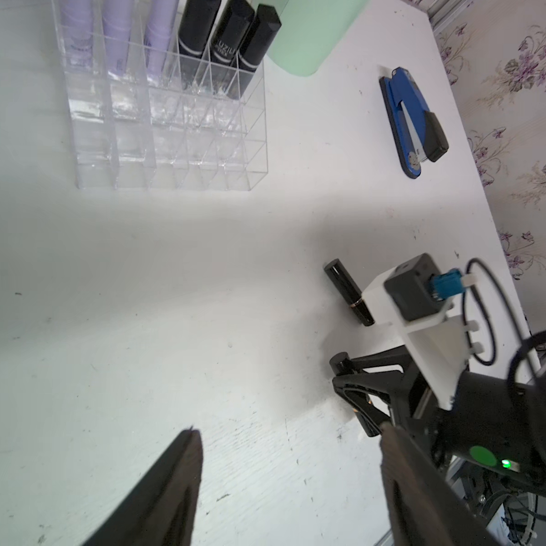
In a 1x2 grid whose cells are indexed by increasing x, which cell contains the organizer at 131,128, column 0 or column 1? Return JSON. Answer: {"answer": "column 0"}
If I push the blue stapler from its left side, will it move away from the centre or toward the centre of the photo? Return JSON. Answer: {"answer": "away from the centre"}
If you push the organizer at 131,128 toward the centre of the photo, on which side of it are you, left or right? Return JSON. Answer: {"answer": "left"}
